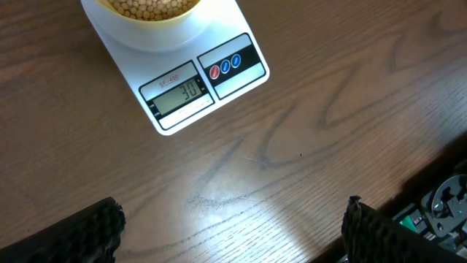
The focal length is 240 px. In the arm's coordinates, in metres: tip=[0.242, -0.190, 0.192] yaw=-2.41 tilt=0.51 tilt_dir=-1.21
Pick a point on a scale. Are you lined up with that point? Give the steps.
Scale: pixel (187, 77)
Spot straight below the gripper: (201, 161)
Offset right in the picture ≈ -0.019 m
Offset up in the picture ≈ 0.097 m
Picture right, in the arm's axes = (cos(yaw), sin(yaw)) = (cos(-2.41), sin(-2.41)) = (-0.744, -0.668)
Picture up, in the arm's axes = (-sin(yaw), cos(yaw)) = (0.668, -0.744)
Move = offset right × picture right + offset up × picture up = -0.019 × (-0.744, -0.668) + 0.097 × (0.668, -0.744) = (0.079, -0.059) m
Goal = tip + move = (0.242, -0.190) + (0.079, -0.059) = (0.321, -0.249) m
Distance to move = √(0.079² + (-0.059)²) = 0.099 m
Lined up (within 0.02 m)? 0.099 ≥ 0.02, so no
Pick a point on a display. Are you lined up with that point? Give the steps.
Display: pixel (187, 91)
Spot straight below the gripper: (201, 161)
Offset right in the picture ≈ -0.019 m
Offset up in the picture ≈ 0.081 m
Picture right, in the arm's axes = (cos(yaw), sin(yaw)) = (cos(-2.41), sin(-2.41)) = (-0.744, -0.668)
Picture up, in the arm's axes = (-sin(yaw), cos(yaw)) = (0.668, -0.744)
Move = offset right × picture right + offset up × picture up = -0.019 × (-0.744, -0.668) + 0.081 × (0.668, -0.744) = (0.068, -0.048) m
Goal = tip + move = (0.242, -0.190) + (0.068, -0.048) = (0.310, -0.238) m
Distance to move = √(0.068² + (-0.048)²) = 0.083 m
Lined up (within 0.02 m)? 0.083 ≥ 0.02, so no
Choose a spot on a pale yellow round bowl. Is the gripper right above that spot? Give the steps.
Pale yellow round bowl: pixel (164, 24)
Spot straight below the gripper: (201, 161)
Offset right in the picture ≈ -0.040 m
Offset up in the picture ≈ 0.132 m
Picture right, in the arm's axes = (cos(yaw), sin(yaw)) = (cos(-2.41), sin(-2.41)) = (-0.744, -0.668)
Picture up, in the arm's axes = (-sin(yaw), cos(yaw)) = (0.668, -0.744)
Move = offset right × picture right + offset up × picture up = -0.040 × (-0.744, -0.668) + 0.132 × (0.668, -0.744) = (0.118, -0.071) m
Goal = tip + move = (0.242, -0.190) + (0.118, -0.071) = (0.360, -0.261) m
Distance to move = √(0.118² + (-0.071)²) = 0.138 m
Lined up (within 0.02 m)? 0.138 ≥ 0.02, so no
